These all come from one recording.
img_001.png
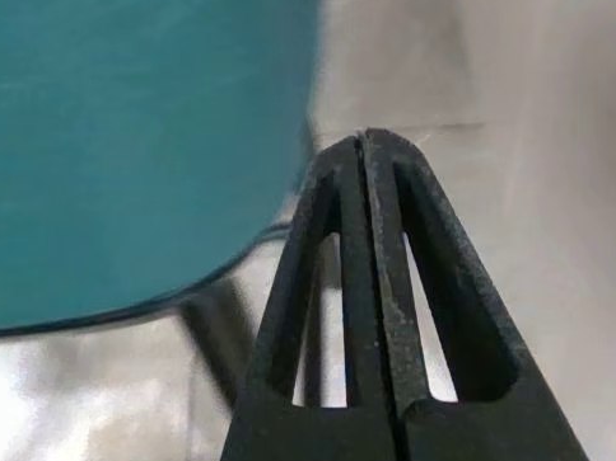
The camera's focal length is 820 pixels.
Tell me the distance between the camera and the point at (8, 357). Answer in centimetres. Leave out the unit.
97.2

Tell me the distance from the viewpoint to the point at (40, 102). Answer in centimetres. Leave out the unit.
20.9

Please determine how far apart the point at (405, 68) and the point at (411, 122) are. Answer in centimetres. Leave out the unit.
11.7

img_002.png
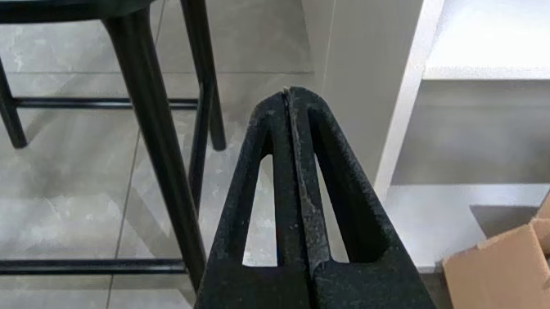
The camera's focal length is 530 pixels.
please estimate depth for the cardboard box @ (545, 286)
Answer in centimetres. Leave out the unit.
62.9

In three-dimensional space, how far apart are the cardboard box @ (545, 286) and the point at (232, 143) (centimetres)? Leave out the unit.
63.0

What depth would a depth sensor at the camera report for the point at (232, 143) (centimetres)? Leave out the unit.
108.6

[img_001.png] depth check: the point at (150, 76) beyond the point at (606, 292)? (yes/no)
No

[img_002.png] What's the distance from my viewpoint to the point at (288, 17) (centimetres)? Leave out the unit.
142.9

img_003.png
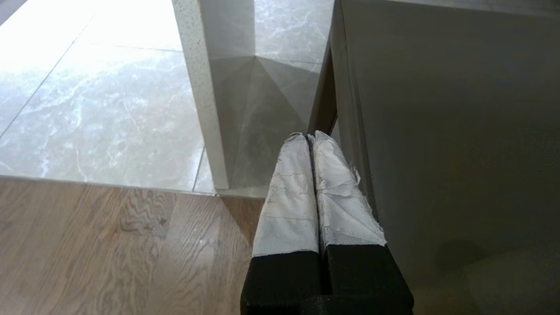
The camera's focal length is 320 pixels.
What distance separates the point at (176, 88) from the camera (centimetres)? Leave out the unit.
113.0

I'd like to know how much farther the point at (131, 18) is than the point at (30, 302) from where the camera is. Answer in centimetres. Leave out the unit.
65.8

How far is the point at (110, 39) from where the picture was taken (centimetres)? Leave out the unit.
126.8

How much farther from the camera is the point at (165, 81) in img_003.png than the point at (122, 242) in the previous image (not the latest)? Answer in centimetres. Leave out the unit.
24.1

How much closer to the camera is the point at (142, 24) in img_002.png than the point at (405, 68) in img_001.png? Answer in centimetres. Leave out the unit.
75.3

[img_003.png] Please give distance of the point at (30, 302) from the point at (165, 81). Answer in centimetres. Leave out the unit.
76.3

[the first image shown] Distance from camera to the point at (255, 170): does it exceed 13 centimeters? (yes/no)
Yes

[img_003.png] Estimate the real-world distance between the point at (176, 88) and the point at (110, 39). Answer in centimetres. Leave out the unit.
41.0

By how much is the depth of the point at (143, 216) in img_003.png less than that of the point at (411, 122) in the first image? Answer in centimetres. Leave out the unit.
32.7

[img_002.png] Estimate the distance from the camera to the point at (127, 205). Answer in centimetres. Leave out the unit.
96.1

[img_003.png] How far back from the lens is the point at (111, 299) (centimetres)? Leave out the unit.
71.9

